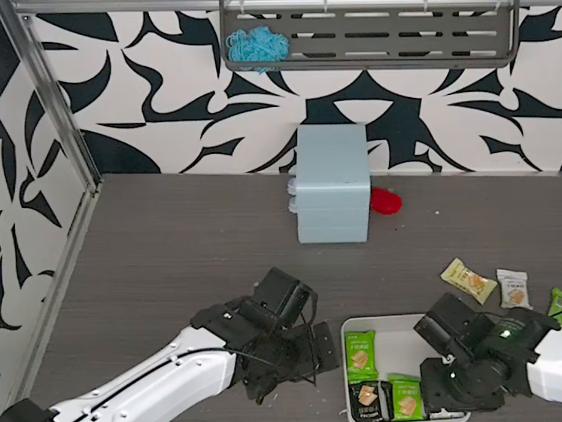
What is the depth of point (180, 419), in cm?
54.9
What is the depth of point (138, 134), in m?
1.183
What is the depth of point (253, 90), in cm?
110.6
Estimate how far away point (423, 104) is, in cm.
113.4
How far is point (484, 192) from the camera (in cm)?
120.8
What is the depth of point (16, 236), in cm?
99.8
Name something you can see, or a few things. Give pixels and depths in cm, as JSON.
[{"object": "red small object", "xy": [384, 202], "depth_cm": 117.5}, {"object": "blue crumpled cloth", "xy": [259, 48], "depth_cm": 92.5}]
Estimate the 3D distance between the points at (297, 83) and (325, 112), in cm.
8.4
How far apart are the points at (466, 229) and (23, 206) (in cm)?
83.5
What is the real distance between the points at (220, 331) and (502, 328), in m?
0.298
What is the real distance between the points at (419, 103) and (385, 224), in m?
0.249
